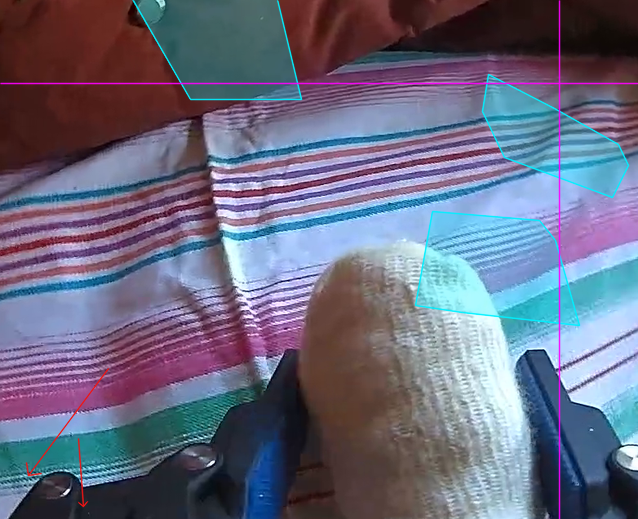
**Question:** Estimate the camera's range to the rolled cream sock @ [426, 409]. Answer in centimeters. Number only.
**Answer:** 8.5

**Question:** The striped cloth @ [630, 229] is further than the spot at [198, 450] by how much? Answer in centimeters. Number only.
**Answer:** 8.3

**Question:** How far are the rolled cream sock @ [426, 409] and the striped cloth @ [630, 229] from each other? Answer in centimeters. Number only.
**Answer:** 13.5

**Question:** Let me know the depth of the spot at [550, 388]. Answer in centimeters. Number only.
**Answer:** 9.4

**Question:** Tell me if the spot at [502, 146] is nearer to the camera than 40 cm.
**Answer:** yes

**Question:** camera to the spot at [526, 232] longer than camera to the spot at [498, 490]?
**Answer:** yes

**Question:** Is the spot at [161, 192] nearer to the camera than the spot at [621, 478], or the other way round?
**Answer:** spot at [621, 478]

